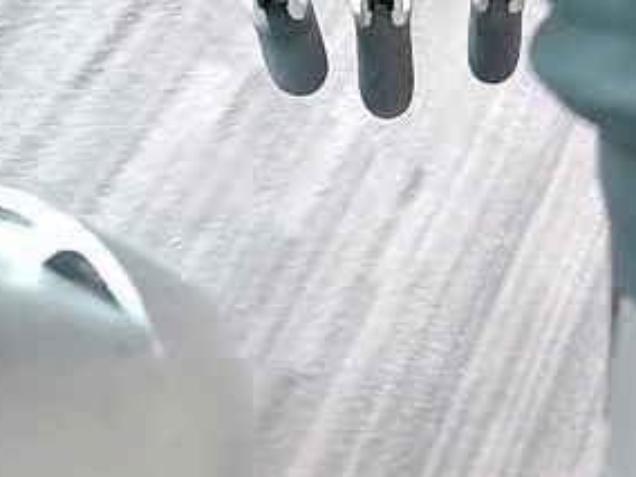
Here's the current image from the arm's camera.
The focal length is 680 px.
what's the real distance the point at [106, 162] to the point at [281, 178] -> ~5.1 in
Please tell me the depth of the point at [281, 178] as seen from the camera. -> ~22.1 in
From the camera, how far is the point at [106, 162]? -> ~20.8 in
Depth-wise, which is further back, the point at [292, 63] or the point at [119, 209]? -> The point at [119, 209]
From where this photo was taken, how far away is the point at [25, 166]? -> ~20.2 in
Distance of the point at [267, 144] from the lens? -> ~22.1 in
